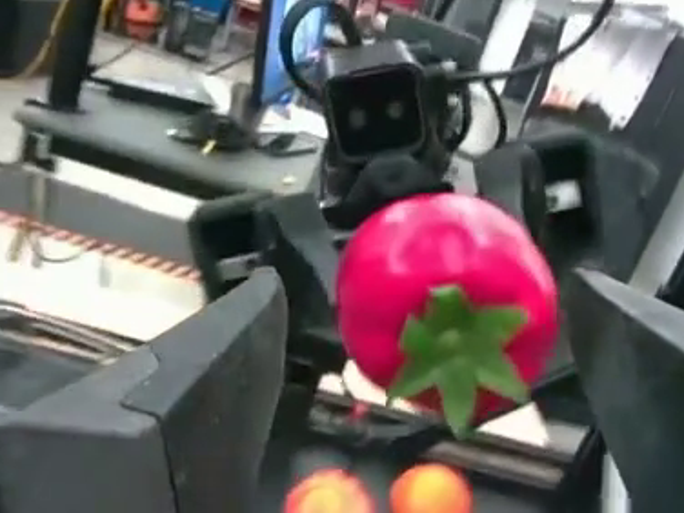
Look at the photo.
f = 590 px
What is the current distance between the fingertips and the tomato at (448, 295)?
A: 9.0 cm
B: 1.0 cm
C: 4.3 cm
D: 2.0 cm
Answer: C
